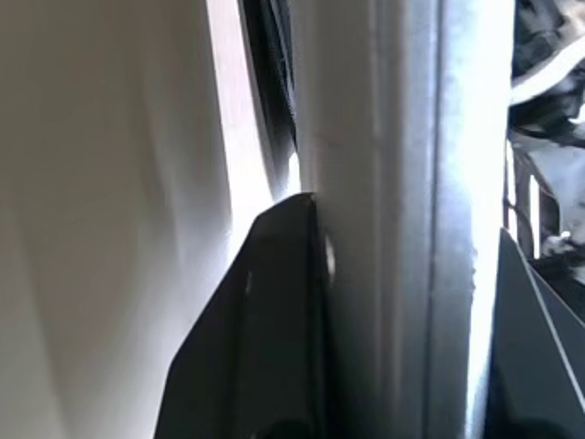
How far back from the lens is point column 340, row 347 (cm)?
6.7 cm.
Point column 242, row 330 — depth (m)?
0.068 m.
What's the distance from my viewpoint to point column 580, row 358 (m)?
0.068 m.
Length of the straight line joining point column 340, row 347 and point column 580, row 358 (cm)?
2.4 cm.
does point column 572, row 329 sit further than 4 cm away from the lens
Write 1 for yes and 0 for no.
1
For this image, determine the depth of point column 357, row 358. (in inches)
2.5 in.
